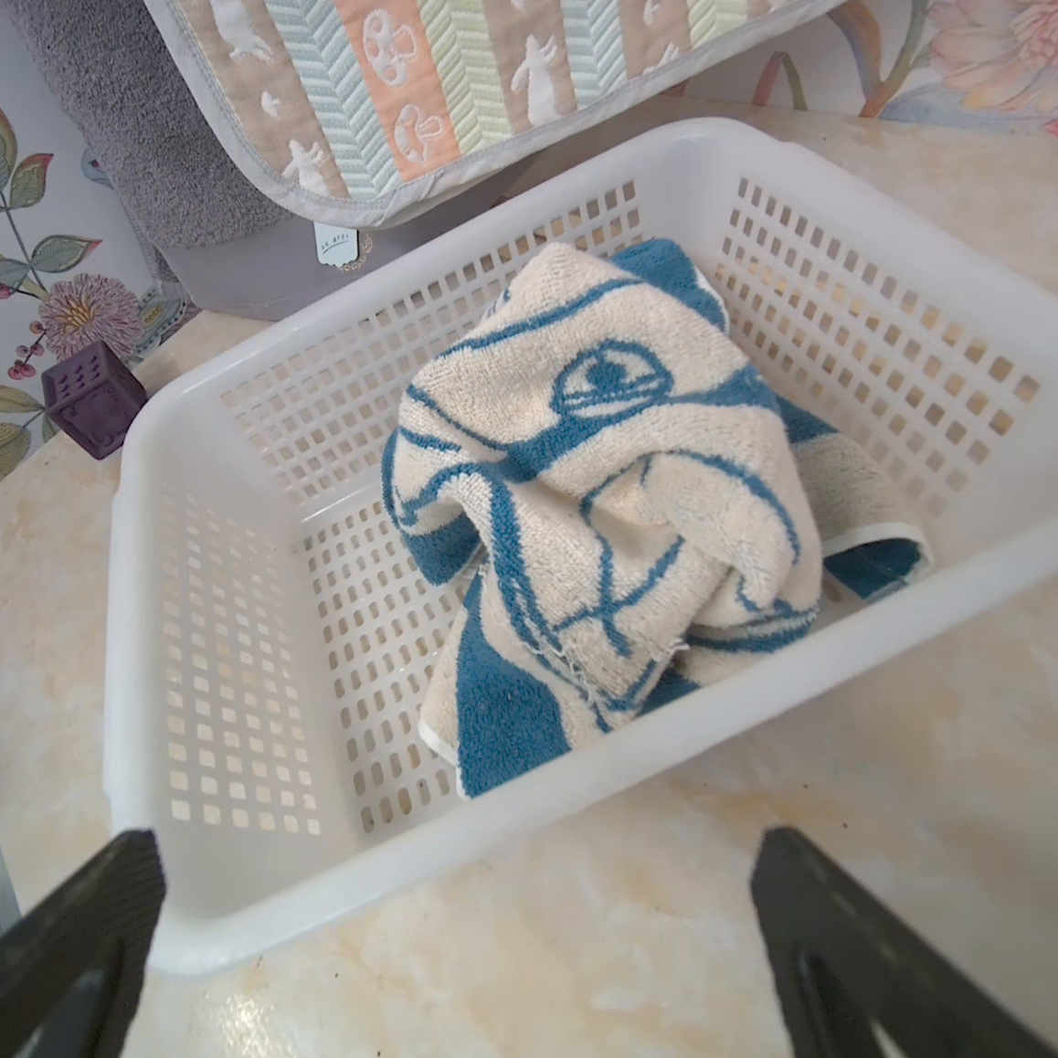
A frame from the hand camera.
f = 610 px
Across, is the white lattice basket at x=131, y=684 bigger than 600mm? no
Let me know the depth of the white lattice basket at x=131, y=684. ~231mm
